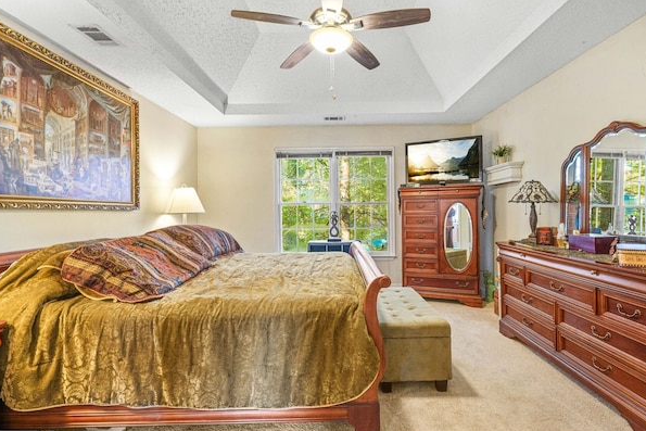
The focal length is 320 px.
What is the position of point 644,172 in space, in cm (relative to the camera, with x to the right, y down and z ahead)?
(226, -30, 221)

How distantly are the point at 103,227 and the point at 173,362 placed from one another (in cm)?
200

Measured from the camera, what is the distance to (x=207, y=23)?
3.17 m

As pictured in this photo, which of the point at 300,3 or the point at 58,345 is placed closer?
the point at 58,345

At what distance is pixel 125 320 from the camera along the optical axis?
166 cm

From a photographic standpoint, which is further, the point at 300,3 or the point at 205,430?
the point at 300,3

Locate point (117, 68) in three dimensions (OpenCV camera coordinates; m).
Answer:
(-1.83, -1.31, 2.98)

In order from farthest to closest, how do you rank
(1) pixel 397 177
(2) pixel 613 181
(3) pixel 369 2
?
(1) pixel 397 177, (3) pixel 369 2, (2) pixel 613 181

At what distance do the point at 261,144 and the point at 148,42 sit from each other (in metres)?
2.46

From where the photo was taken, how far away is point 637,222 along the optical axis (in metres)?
2.26

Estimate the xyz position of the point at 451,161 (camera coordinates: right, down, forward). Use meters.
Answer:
(1.78, -0.75, 4.44)

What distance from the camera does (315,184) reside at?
5126 mm

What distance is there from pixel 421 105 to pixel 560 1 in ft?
7.33

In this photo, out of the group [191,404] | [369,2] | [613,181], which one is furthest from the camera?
[369,2]

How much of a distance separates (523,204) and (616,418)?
93.8 inches

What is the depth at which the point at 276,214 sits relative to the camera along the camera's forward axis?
508cm

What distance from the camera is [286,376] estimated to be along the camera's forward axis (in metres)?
1.64

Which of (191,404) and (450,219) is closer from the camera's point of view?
(191,404)

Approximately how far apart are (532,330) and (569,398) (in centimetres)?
67

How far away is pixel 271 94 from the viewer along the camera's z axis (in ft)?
14.5

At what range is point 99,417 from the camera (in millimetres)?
1700

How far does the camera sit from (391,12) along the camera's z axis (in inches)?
84.6

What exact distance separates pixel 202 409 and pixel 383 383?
1.18 m
